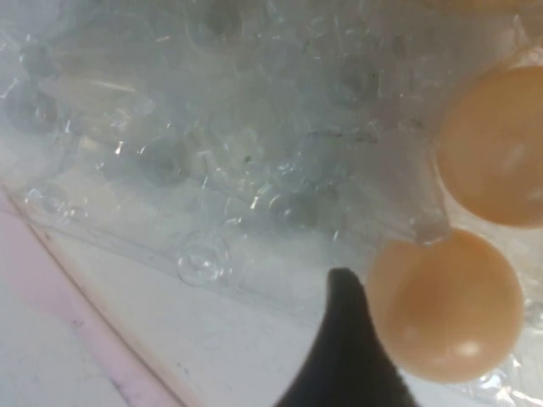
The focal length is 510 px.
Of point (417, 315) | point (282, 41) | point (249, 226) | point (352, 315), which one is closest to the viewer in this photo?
point (352, 315)

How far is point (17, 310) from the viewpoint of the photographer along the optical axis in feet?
0.70

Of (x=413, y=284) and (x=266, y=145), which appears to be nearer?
(x=413, y=284)

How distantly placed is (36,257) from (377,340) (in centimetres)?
16.3

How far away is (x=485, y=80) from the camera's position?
0.436 feet

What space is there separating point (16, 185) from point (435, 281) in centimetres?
15.4

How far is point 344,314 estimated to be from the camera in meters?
0.09

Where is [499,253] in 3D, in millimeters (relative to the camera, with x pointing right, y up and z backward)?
(65, -12, -144)

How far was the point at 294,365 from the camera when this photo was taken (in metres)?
0.21

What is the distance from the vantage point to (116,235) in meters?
0.20

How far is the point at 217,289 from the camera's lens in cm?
20.1

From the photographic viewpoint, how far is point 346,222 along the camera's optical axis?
0.18 m

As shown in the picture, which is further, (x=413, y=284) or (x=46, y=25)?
(x=46, y=25)

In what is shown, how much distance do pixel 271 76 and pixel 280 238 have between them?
0.06 metres

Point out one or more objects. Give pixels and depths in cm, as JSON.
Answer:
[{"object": "crinkly box", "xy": [212, 153], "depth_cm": 18.1}]

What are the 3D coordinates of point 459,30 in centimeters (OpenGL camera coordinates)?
(5.7, 5.3, -15.3)

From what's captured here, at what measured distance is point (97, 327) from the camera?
0.21 metres
